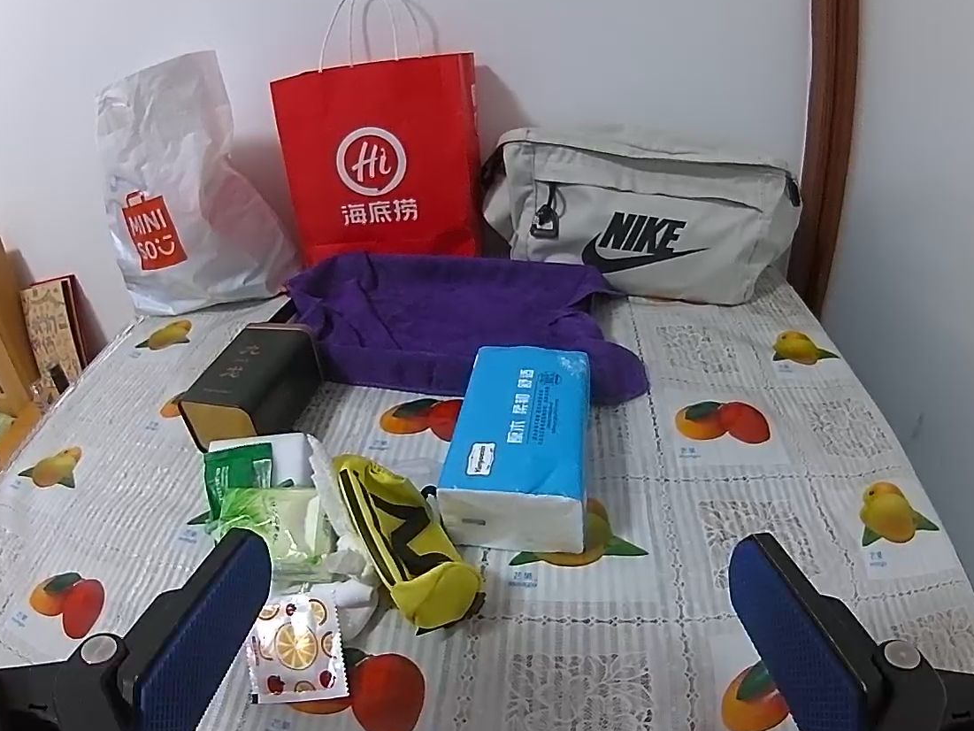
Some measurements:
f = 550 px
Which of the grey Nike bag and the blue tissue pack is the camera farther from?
the grey Nike bag

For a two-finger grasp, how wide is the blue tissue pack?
86 mm

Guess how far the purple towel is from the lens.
586 mm

